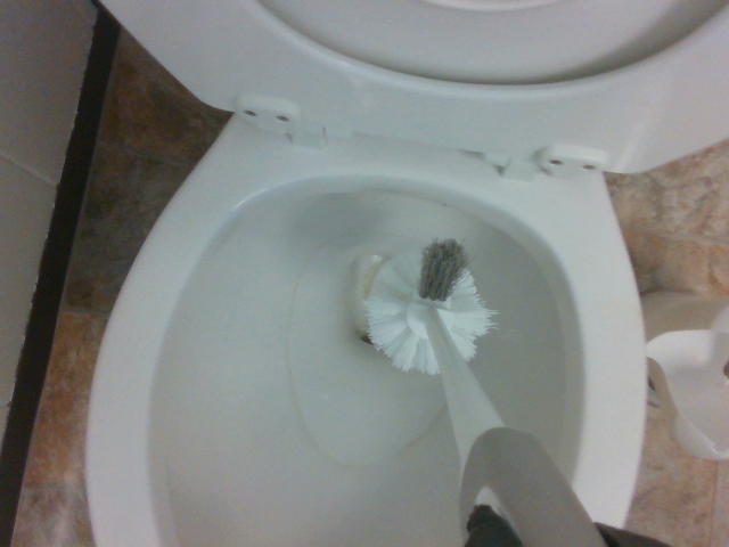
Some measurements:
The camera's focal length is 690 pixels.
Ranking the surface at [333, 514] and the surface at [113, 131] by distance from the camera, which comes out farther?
the surface at [113, 131]
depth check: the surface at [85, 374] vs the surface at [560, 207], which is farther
the surface at [85, 374]
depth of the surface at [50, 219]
about 0.710 meters
